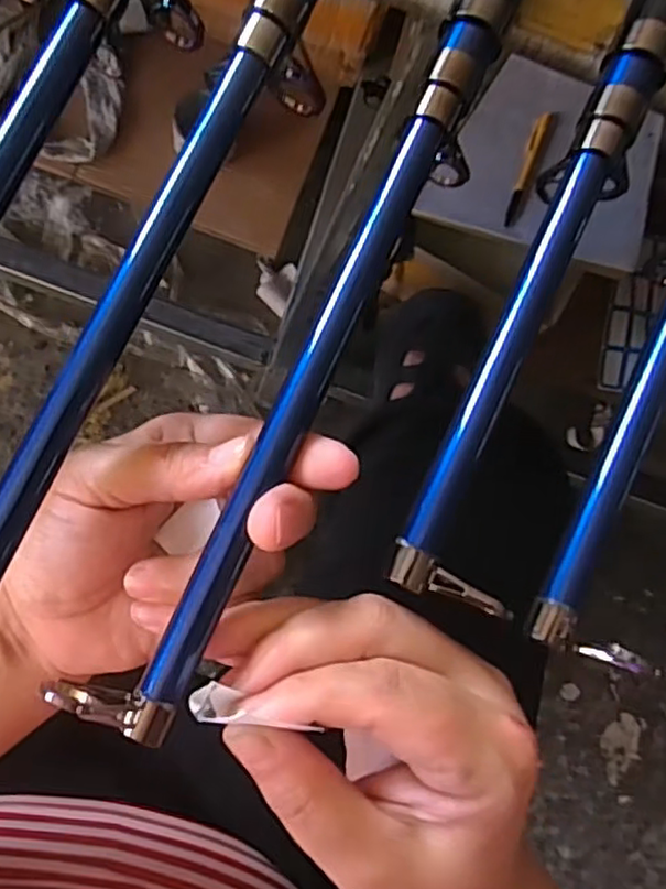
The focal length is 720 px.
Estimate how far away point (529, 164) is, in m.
0.779
